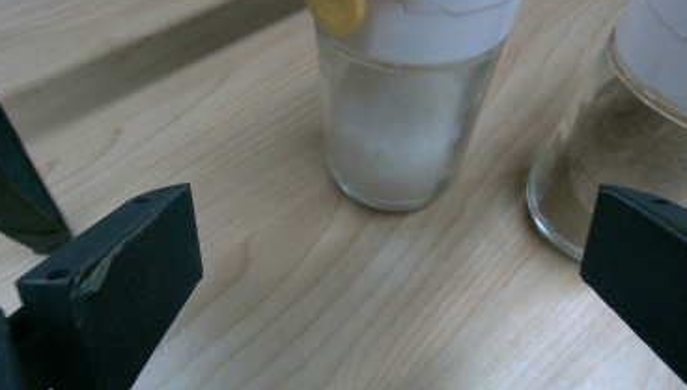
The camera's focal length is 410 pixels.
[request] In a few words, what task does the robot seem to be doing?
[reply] Reaching to pick up a seasoning jar
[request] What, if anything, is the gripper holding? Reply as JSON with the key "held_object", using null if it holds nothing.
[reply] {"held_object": null}
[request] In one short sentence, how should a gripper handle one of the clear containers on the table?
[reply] Grip it gently around its sides and keep it upright so the contents don't spill.
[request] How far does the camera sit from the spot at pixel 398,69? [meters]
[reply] The camera is 0.12 m from the spot at pixel 398,69.
